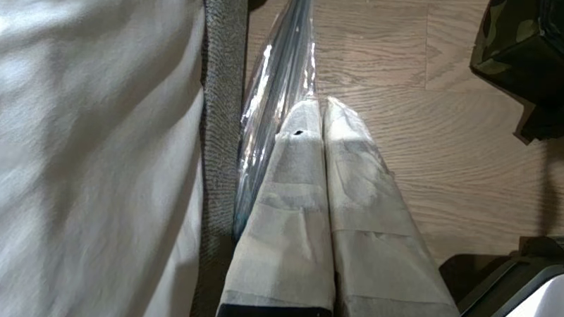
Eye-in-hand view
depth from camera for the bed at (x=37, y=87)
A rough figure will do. approx. 14 centimeters
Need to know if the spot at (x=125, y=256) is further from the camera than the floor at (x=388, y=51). no
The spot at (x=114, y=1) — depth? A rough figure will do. approx. 18 centimeters
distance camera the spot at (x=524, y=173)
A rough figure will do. approx. 67 centimeters
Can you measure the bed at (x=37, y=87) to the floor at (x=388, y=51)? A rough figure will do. approx. 61 centimeters
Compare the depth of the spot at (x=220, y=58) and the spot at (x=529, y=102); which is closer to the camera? the spot at (x=220, y=58)
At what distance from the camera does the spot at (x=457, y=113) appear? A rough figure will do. approx. 68 centimeters
